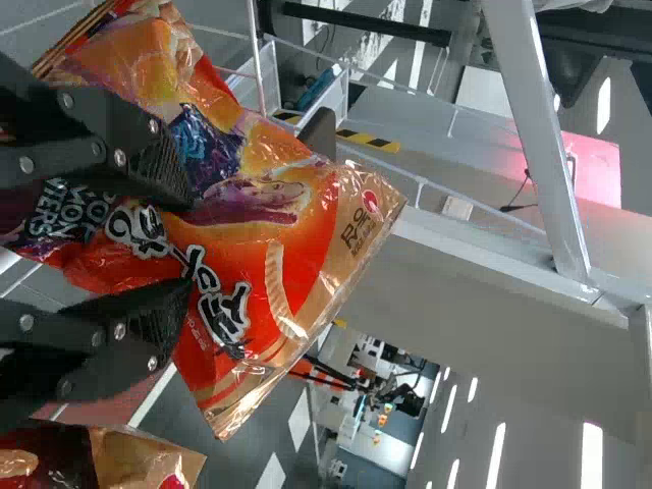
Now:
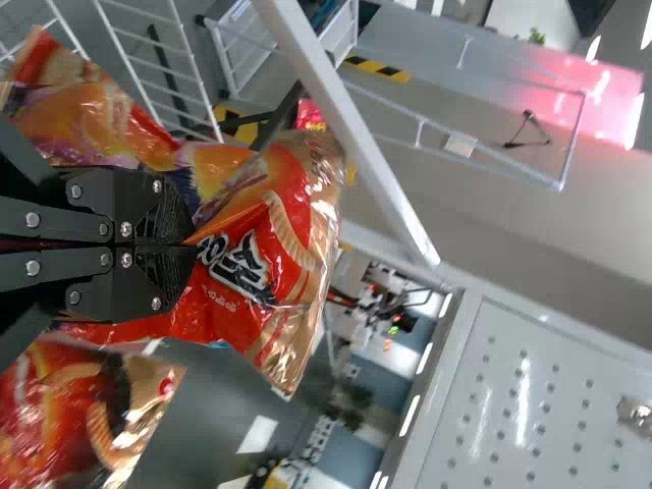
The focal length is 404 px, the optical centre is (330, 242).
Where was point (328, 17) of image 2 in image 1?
[317, 95]
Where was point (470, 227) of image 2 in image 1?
[476, 293]
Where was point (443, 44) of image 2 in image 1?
[430, 117]
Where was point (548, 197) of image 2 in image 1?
hidden
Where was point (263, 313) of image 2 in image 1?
moved
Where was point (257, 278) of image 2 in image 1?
moved
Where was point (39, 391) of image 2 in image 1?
out of view
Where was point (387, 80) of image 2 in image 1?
[378, 150]
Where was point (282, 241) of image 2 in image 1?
moved
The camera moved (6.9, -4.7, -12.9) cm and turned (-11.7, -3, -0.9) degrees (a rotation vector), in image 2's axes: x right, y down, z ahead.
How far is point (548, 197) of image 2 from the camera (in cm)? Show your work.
In image 1: hidden, so can't triangulate
Depth ≈ 162.4 cm
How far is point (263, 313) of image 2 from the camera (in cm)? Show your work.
In image 1: it moved, so can't triangulate
Depth ≈ 14.8 cm
